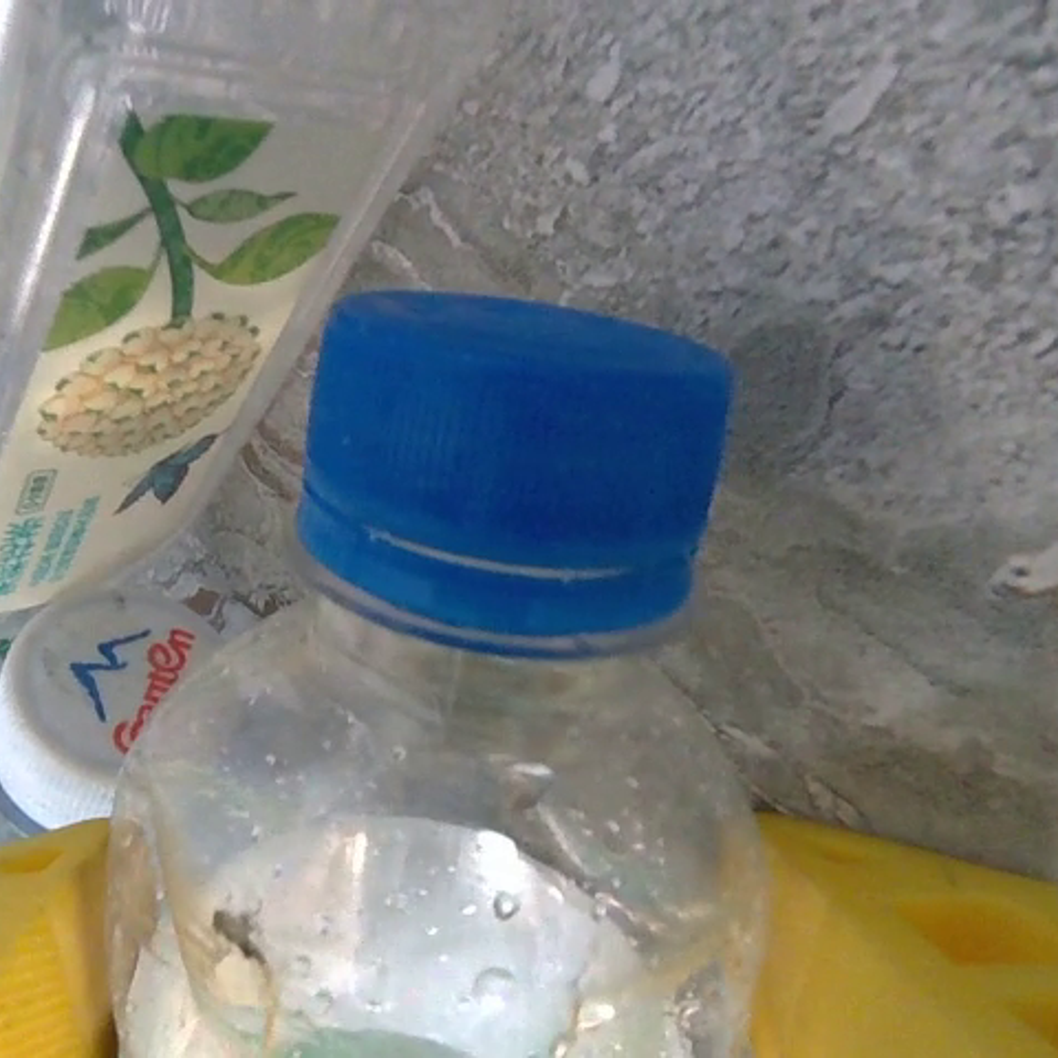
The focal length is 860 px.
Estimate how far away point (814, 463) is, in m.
0.076
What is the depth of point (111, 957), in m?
0.079
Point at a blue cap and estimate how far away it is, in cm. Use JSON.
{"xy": [505, 474], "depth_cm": 6.2}
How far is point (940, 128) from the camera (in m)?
0.064
